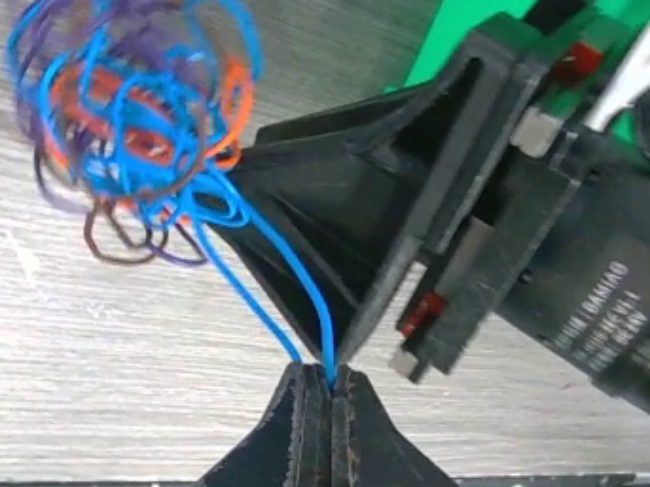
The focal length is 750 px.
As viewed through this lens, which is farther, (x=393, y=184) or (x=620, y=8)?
(x=620, y=8)

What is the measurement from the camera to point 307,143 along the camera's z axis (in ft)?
0.65

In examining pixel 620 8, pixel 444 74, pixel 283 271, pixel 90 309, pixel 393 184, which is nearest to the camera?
pixel 444 74

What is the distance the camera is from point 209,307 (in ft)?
1.05

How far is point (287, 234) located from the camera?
0.21 m

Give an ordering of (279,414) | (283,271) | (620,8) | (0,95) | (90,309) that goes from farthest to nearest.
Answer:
(620,8)
(90,309)
(0,95)
(283,271)
(279,414)

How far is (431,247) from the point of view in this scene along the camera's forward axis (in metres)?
0.17

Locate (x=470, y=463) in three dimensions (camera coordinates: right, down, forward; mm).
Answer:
(90, 136, 451)

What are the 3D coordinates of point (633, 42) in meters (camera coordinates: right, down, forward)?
(0.068, -0.044, 0.163)

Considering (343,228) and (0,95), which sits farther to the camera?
(0,95)

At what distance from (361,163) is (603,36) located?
0.06 meters

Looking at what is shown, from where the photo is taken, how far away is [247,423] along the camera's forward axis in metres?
0.35

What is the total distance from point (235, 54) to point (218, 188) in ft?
0.30

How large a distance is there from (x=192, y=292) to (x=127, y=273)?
0.096 feet

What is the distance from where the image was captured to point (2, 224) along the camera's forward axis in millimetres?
268

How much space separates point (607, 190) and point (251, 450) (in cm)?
11.2

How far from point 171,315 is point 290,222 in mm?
126

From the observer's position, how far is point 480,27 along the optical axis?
0.15 meters

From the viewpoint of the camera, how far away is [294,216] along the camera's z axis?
207 mm

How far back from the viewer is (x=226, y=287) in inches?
12.64

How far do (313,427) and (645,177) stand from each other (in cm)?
10.9

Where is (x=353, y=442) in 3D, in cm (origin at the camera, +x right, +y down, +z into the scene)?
(0.4, 2.7, 9.8)

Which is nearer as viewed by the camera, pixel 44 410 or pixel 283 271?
pixel 283 271
